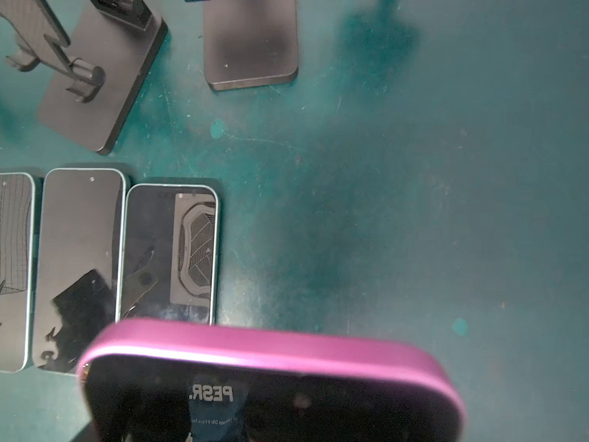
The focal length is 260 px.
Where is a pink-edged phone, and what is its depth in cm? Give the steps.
Pixel: (354, 402)
Edge pixels: (79, 380), (465, 415)
Size in the image = √((465 − 79)² + (415 − 380)²) = 388 px
True size ≈ 6.9 cm
Depth = focal length × true size / size in the image = 260 × 6.9 / 388 = 4.6 cm
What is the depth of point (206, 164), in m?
0.200
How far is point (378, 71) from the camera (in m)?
0.188
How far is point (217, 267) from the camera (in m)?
0.193
